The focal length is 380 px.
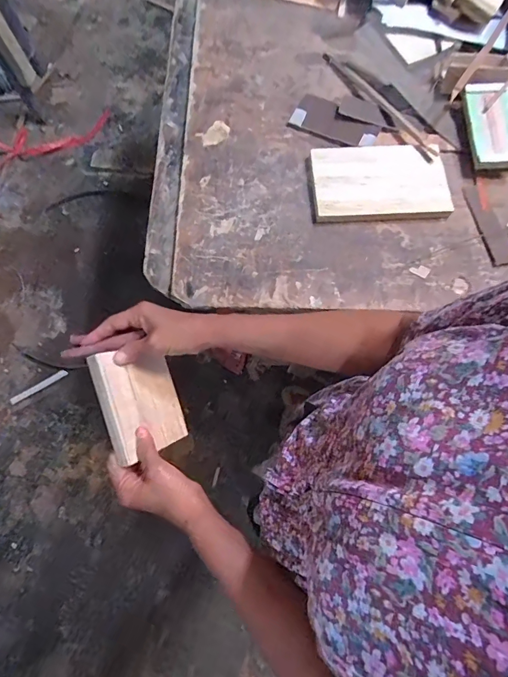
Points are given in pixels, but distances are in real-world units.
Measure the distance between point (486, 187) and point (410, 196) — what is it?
15.5cm

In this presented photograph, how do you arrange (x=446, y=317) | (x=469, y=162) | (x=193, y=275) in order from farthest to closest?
(x=469, y=162)
(x=193, y=275)
(x=446, y=317)

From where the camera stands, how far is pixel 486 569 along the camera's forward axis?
171 millimetres

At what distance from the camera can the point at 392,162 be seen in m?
0.709

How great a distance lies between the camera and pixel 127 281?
1.587 m

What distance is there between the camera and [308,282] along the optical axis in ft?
2.123

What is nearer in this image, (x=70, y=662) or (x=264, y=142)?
(x=264, y=142)

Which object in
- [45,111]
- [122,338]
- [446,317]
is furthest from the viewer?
[45,111]

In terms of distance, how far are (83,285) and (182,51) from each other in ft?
3.064

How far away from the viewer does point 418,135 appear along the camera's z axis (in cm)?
73.1

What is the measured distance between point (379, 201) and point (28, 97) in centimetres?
172.2

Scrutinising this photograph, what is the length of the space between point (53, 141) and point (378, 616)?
202.3 centimetres

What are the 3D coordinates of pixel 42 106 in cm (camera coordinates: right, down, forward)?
(-93.1, -100.3, 173.7)

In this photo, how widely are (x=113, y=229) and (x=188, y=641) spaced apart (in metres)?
1.497

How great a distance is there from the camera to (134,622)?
1.100m

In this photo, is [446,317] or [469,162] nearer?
[446,317]

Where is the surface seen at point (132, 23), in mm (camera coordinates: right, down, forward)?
(-560, -1421, 1841)

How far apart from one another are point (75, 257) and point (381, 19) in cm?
123.1

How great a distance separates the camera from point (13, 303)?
57.51 inches

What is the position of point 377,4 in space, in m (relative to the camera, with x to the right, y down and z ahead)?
(0.244, -0.663, 0.823)

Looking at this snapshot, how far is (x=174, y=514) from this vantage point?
371 mm

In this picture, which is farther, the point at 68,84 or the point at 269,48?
the point at 68,84

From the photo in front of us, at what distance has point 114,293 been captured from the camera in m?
1.553
